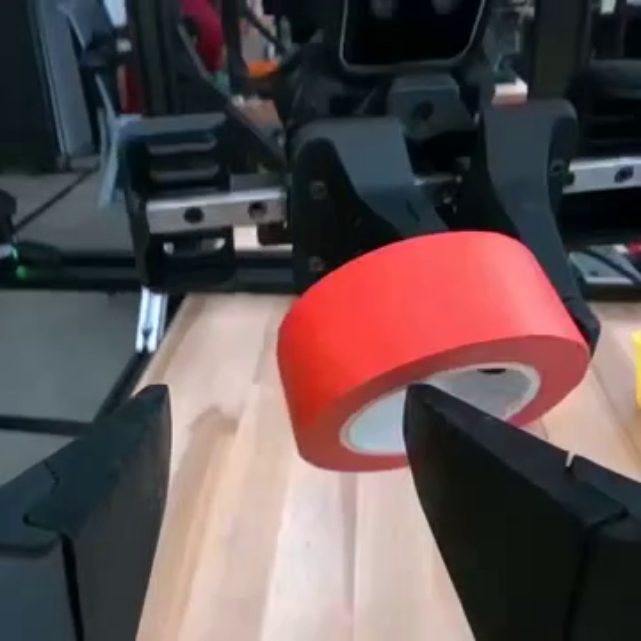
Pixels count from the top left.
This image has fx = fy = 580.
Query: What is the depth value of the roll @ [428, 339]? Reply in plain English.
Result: About 9.9 cm from the camera.
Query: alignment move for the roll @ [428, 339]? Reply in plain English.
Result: 2.1 cm right and 1.8 cm up, roughly.
